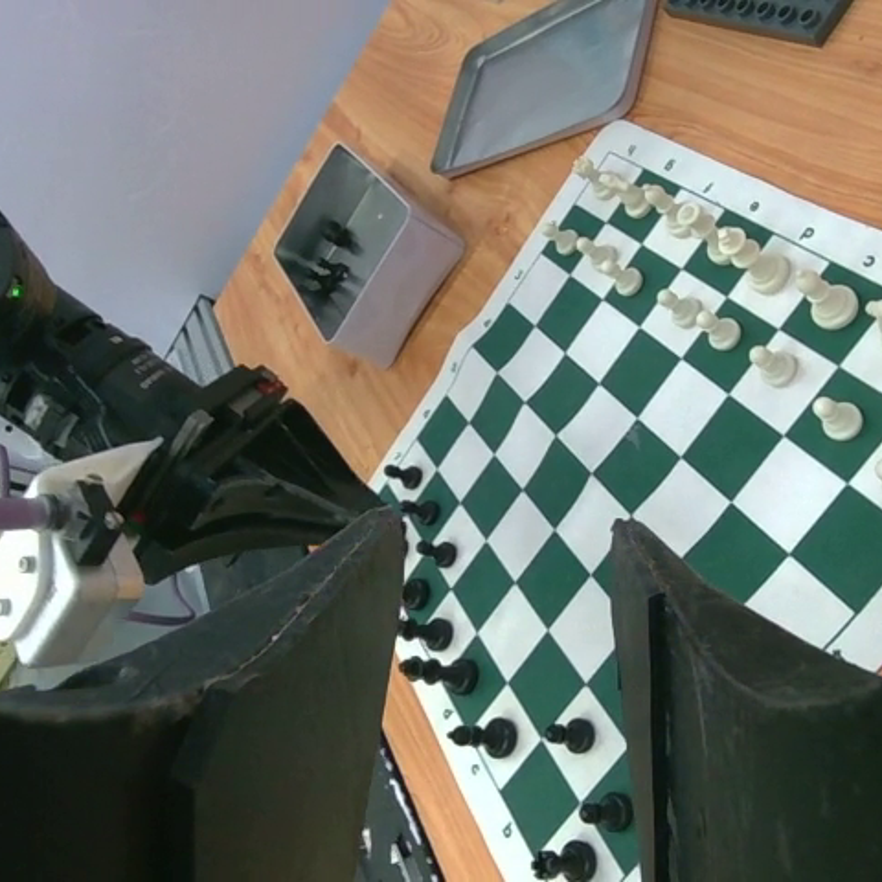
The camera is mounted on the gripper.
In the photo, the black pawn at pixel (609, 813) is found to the right of the gripper.
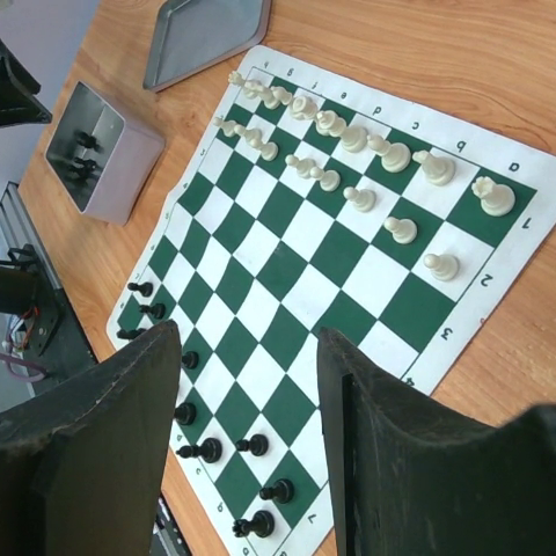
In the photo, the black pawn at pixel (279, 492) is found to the right of the gripper.
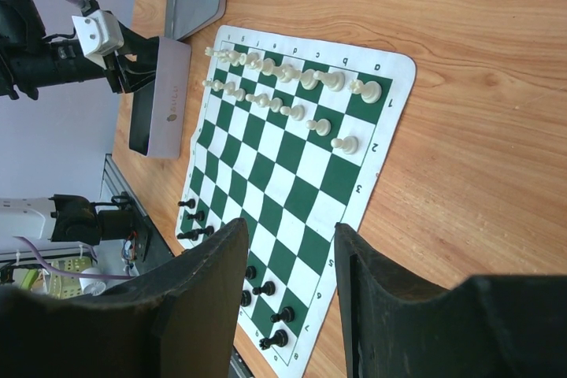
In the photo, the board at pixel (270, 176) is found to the left of the gripper.
